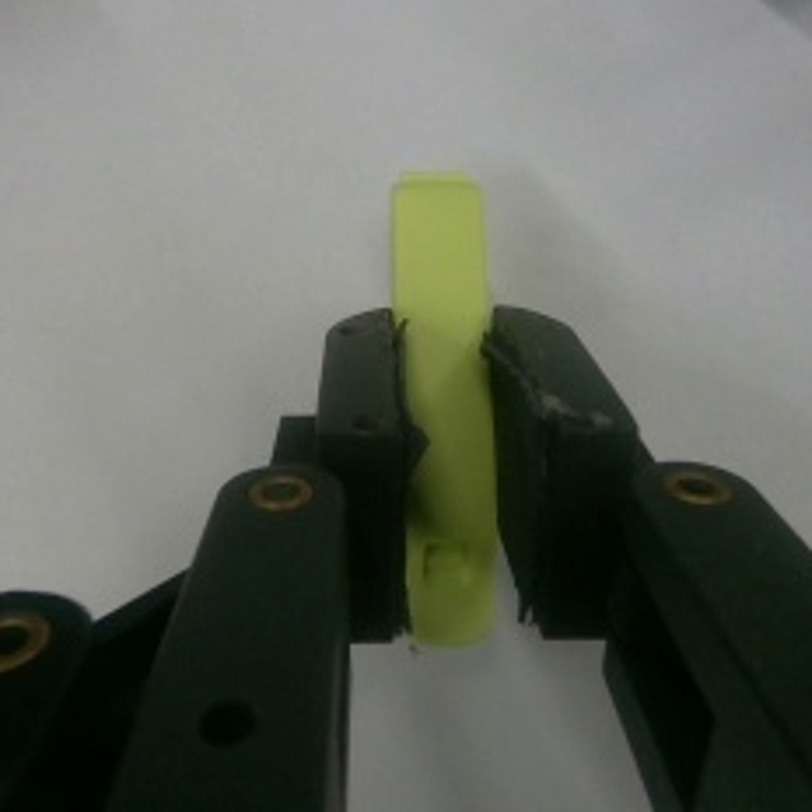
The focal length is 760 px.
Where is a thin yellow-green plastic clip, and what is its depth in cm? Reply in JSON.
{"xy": [442, 295], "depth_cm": 9.0}
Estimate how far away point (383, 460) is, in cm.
7.3
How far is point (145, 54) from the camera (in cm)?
16.8
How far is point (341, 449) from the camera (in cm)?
7.4
